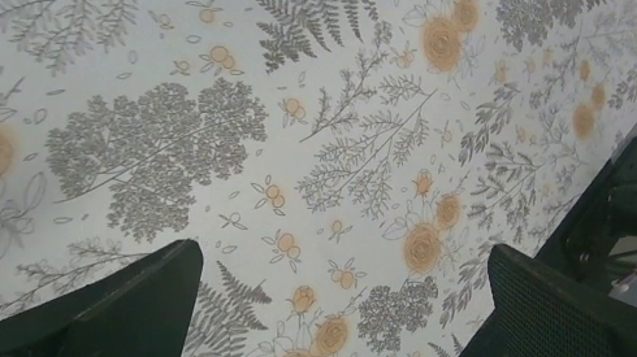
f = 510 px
[request] how far do I still have to push forward to be even with the floral-print cloth at (350,81)
[A] 11.7 centimetres
[B] 42.0 centimetres
[C] 22.2 centimetres
[reply] [C]
[request] does the gripper's pointing line pass within 5 centimetres of the floral-print cloth at (350,81)
[A] Yes
[B] No
[reply] [B]
